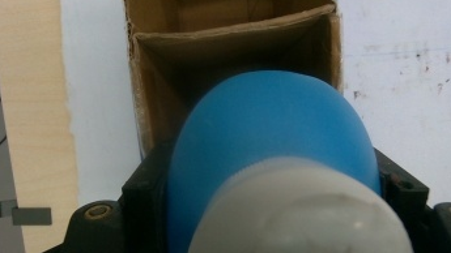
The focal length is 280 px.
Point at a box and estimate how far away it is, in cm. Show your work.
Position in the image: (215, 30)
Edge pixels: (130, 67), (339, 48)
Size in the image = sqrt((339 - 130)**2 + (67 - 48)**2) = 210 px
Physical size ~ 9.9 cm
Distance from the camera = focal length * physical size / size in the image = 280 * 9.9 / 210 = 13.2 cm
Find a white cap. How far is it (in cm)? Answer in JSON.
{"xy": [301, 234], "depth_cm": 4.7}
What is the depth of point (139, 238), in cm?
7.2
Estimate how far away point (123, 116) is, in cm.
30.7
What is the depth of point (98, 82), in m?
0.304
